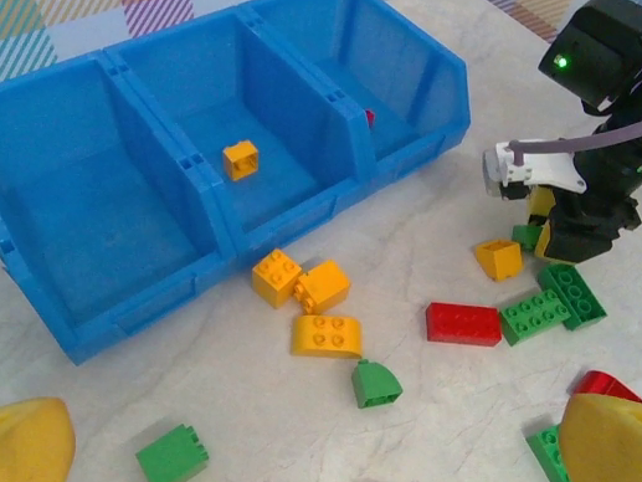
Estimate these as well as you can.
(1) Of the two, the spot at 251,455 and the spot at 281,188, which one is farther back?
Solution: The spot at 281,188.
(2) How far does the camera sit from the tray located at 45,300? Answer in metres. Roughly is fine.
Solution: 0.34 m.
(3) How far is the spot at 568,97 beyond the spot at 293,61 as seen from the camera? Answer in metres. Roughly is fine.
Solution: 0.20 m.
